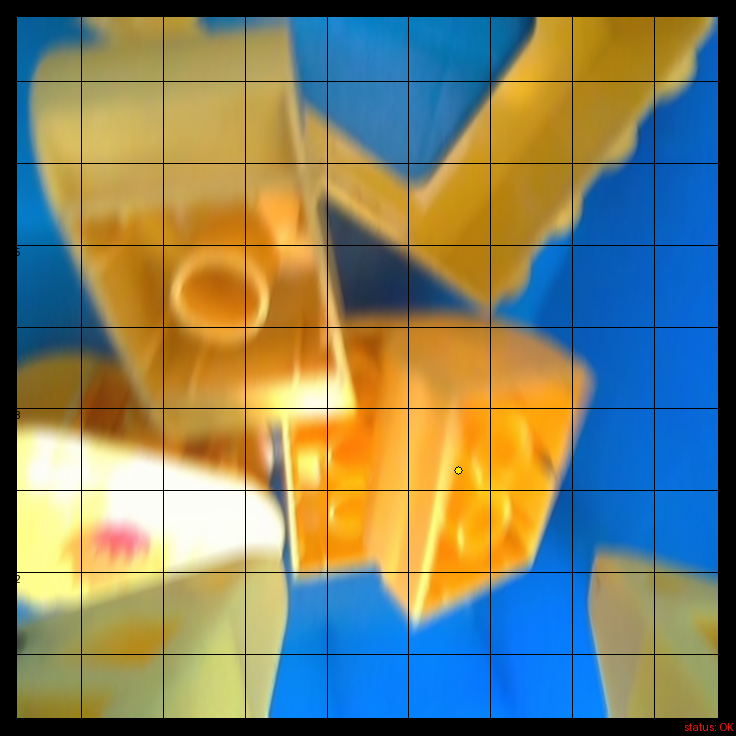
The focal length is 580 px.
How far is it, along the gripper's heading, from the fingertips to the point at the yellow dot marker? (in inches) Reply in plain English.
The along-axis distance from the fingertips to the point at the yellow dot marker works out to 0.6 inches.
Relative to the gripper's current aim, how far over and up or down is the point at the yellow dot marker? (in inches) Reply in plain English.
Aiming the tool tip at the point at the yellow dot marker without moving forward requires 0.2 inches right and 0.4 inches up.
